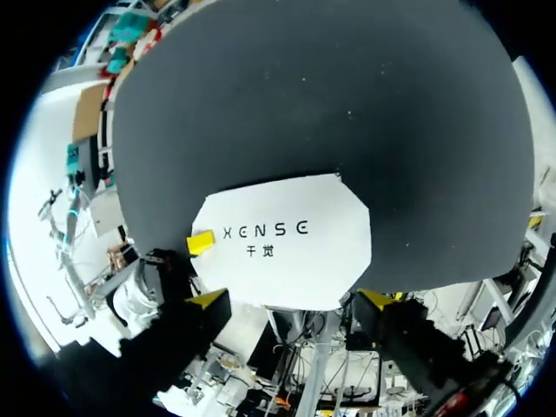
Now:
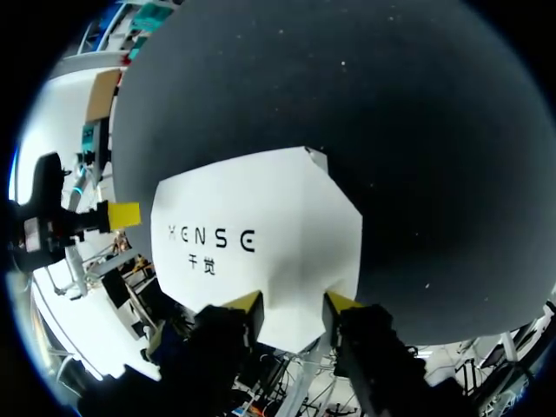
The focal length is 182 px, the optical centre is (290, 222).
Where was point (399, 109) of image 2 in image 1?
[382, 141]
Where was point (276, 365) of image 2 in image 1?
[290, 353]
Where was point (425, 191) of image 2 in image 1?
[399, 189]
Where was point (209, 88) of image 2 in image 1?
[240, 119]
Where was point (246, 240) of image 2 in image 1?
[301, 227]
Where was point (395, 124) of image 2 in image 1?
[380, 152]
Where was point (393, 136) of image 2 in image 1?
[379, 159]
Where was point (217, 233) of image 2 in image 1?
[277, 226]
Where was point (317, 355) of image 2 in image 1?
[327, 336]
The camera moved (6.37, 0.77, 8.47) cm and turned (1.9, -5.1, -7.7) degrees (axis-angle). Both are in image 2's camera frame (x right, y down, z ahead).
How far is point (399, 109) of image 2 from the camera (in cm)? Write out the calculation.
Same point in image 1: (382, 141)
Lens distortion: too large to triangulate
Depth by eye: about 10.0 cm
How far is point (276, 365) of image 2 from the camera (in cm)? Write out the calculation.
Same point in image 1: (290, 353)
Lens distortion: too large to triangulate
Depth by eye: about 110.8 cm
